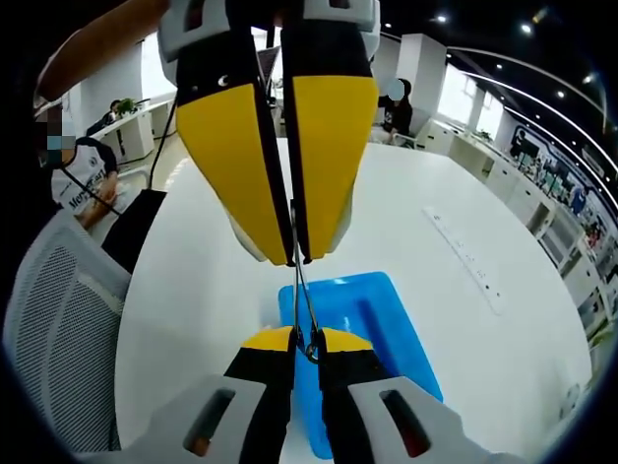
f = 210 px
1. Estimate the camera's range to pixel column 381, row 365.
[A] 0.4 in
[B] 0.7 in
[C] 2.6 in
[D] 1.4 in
[C]
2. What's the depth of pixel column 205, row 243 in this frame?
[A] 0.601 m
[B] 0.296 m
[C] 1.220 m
[B]
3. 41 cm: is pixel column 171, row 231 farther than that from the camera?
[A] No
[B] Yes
[A]
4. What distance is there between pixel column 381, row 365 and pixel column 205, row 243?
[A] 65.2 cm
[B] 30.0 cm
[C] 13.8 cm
[B]
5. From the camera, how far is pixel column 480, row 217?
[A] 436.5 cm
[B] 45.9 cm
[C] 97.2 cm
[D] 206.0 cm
[B]
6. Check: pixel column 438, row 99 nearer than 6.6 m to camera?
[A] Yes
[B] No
[A]
